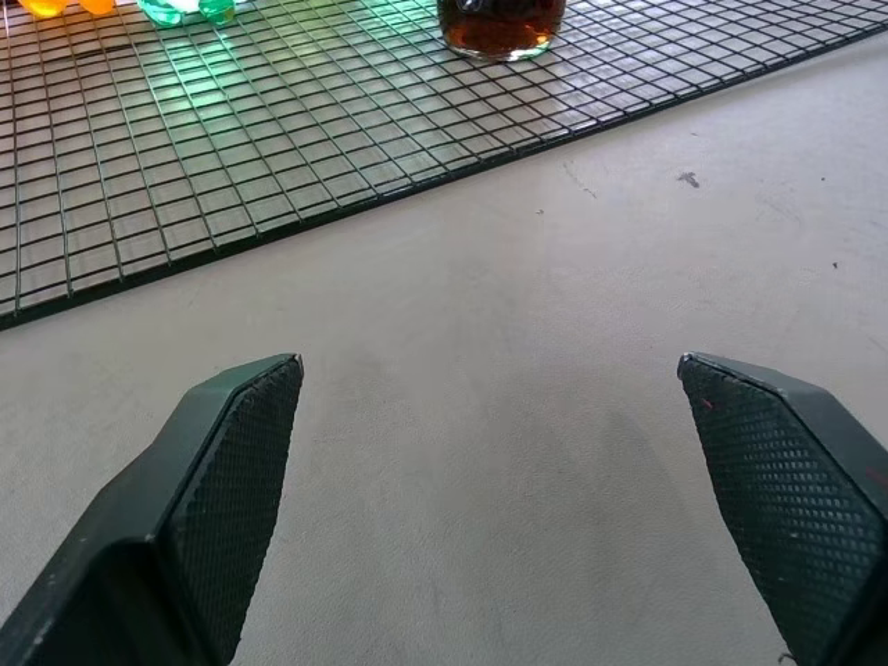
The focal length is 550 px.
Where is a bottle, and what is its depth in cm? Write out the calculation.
Position in the image: (482, 28)
Edge pixels: (443, 30), (557, 30)
Size in the image = 557 - 443 = 114 px
True size ~ 4.9 cm
Distance from the camera = focal length * true size / size in the image = 550 * 4.9 / 114 = 23.6 cm
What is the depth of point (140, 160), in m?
0.18
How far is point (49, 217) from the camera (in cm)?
16.3
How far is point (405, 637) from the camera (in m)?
0.09
